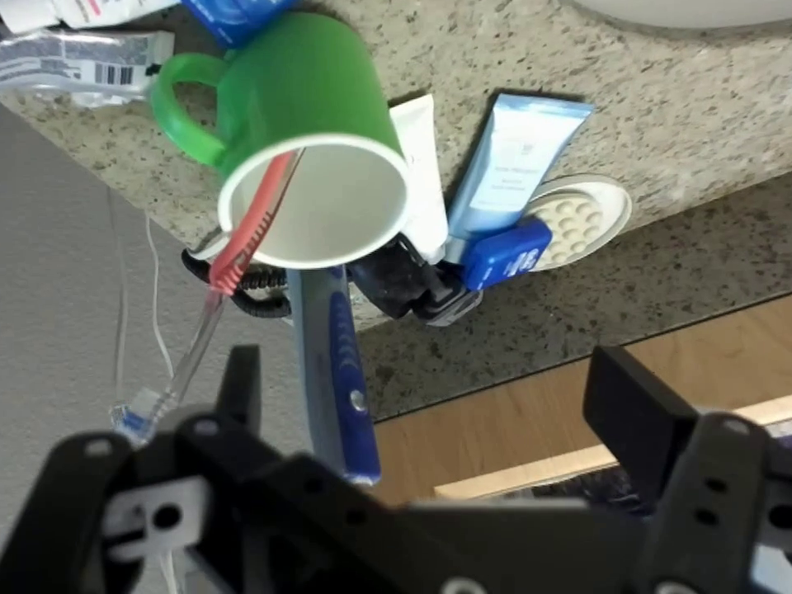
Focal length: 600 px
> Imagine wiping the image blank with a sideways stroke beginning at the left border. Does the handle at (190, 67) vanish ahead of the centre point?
yes
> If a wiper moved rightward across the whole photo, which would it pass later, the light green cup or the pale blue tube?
the pale blue tube
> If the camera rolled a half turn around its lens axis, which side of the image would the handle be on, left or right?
right
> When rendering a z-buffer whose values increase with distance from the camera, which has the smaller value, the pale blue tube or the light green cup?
the light green cup
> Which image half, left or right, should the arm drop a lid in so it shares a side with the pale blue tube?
right
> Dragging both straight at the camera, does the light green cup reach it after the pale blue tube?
no
